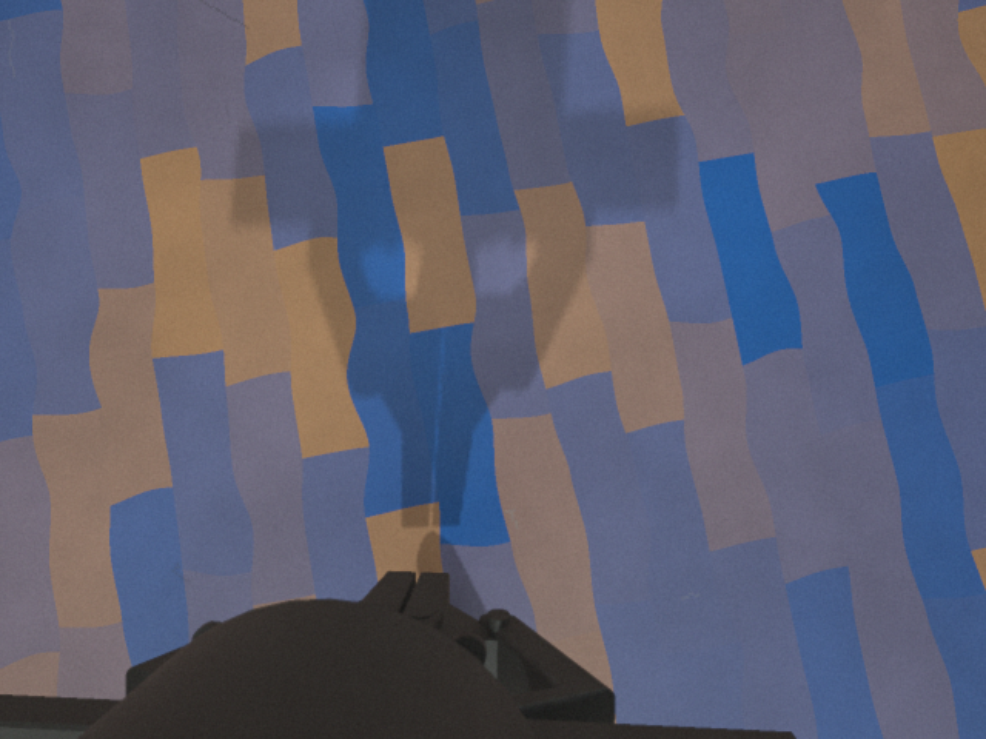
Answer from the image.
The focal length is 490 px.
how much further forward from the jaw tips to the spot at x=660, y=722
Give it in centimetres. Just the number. 1
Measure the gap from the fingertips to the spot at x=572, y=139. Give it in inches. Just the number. 5
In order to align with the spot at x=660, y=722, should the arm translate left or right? right
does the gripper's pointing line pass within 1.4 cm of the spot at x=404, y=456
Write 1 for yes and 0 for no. 0
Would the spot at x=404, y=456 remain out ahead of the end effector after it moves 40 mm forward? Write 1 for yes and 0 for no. 0
